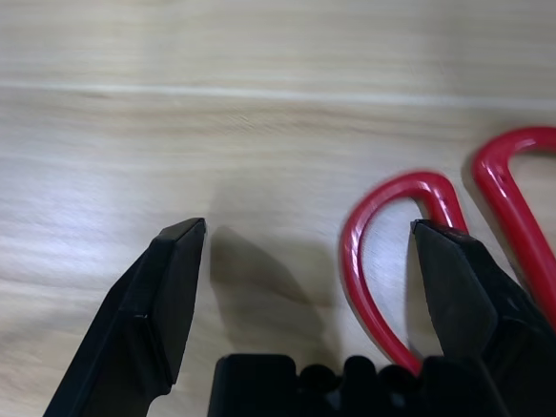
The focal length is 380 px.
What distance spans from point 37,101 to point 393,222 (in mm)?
134

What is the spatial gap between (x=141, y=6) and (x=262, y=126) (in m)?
0.07

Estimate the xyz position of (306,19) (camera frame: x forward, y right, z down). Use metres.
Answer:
(0.133, 0.010, -0.067)

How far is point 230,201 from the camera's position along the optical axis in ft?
0.41

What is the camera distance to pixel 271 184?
0.403ft

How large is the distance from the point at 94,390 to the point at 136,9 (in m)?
0.13

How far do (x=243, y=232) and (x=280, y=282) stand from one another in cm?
2.0

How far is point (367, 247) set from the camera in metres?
0.12

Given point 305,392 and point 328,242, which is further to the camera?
point 328,242

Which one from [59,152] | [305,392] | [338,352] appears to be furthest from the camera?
[59,152]

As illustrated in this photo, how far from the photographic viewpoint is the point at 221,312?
0.12 metres

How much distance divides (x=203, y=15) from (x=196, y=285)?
0.318 ft

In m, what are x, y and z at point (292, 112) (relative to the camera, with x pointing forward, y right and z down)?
(0.127, 0.005, -0.033)

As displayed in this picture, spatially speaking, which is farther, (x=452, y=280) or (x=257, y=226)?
(x=257, y=226)

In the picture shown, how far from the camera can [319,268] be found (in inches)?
4.60

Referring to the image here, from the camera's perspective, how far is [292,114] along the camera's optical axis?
4.99 inches

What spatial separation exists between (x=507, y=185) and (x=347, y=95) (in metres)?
0.06

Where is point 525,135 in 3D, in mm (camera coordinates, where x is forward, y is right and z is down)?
(112, 75, -22)

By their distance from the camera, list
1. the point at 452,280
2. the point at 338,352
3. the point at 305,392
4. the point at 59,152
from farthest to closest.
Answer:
the point at 59,152
the point at 338,352
the point at 452,280
the point at 305,392

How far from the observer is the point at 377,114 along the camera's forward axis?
0.12 meters

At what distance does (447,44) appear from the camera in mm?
125

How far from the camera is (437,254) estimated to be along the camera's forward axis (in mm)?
100

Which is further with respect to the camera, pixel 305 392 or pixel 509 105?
pixel 509 105
